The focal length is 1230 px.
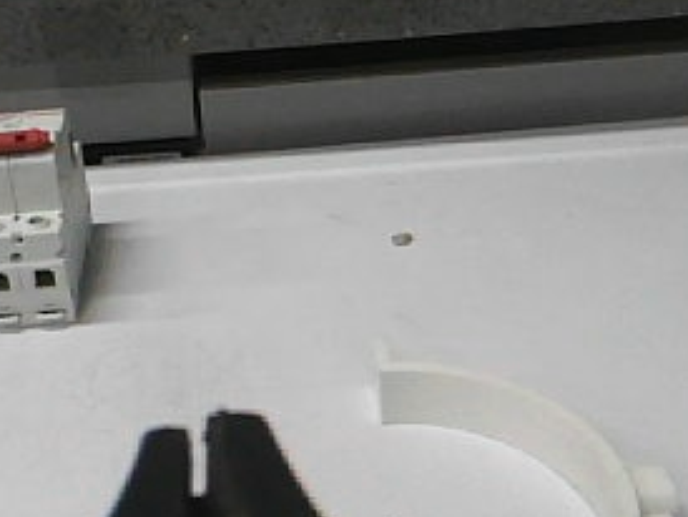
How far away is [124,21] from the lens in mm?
533

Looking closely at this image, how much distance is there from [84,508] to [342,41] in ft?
0.826

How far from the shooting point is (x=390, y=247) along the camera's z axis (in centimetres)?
50.9

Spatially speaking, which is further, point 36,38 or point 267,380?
point 36,38

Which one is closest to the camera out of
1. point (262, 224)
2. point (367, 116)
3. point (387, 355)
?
point (387, 355)

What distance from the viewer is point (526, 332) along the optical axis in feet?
1.494

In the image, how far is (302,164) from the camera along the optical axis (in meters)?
0.575

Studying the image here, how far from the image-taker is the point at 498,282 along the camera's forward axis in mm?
485

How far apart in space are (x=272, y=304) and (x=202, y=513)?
381mm

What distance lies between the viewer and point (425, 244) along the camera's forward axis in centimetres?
51.0

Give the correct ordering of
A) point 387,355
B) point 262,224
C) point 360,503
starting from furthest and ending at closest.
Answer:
1. point 262,224
2. point 387,355
3. point 360,503

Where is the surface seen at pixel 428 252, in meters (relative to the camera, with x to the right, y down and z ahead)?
(0.033, -0.003, 0.504)

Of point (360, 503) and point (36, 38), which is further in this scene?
point (36, 38)

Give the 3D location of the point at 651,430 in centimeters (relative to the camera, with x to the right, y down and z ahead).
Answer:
(9.5, 5.3, 40.8)

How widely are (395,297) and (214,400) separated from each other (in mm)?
88

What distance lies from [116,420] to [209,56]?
0.218m

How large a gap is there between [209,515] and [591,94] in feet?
1.702

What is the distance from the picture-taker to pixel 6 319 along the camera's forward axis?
463 mm

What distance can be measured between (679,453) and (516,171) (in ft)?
0.620

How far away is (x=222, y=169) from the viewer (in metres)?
0.573

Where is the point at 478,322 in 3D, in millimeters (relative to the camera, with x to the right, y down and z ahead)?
(48, 23, 462)

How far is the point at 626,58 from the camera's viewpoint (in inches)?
22.89

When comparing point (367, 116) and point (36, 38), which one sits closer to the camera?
point (36, 38)
